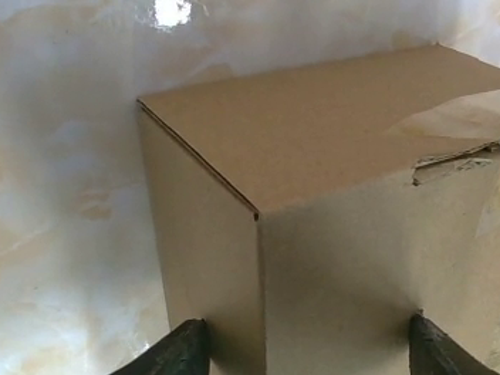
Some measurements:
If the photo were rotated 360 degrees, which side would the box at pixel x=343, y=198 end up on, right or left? right
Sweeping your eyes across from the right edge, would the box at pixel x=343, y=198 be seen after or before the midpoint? before
